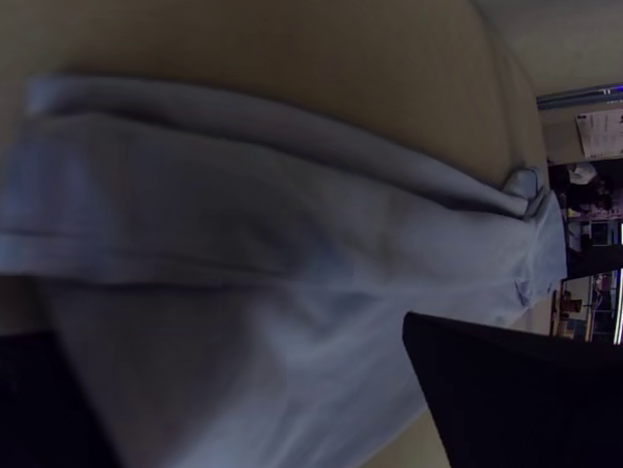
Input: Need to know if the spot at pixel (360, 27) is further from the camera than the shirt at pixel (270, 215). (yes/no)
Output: yes
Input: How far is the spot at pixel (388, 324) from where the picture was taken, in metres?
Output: 0.173 m
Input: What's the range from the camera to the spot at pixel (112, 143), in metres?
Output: 0.086 m
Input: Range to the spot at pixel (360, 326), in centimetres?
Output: 15.7 cm
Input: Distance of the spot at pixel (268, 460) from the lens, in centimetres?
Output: 13.0 cm
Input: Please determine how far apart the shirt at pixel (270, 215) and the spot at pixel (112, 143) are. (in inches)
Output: 2.2 in
